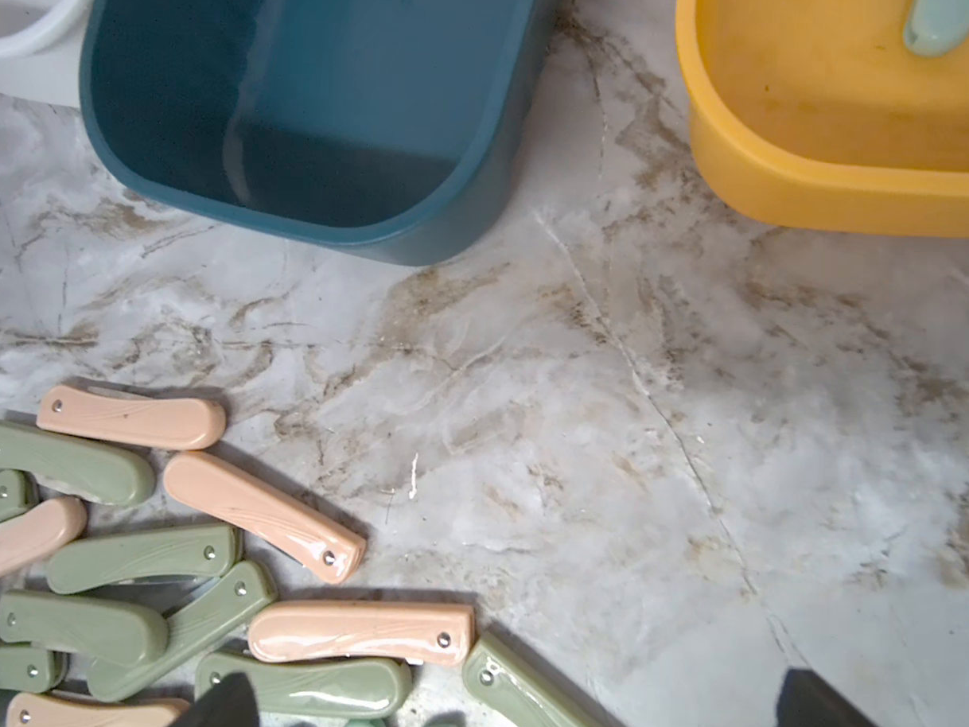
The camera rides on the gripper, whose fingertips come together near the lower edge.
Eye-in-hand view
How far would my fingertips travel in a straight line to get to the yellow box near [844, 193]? 145 mm
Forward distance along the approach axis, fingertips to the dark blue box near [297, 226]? 115 mm
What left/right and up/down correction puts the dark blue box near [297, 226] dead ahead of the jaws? 74 mm to the left, 56 mm up
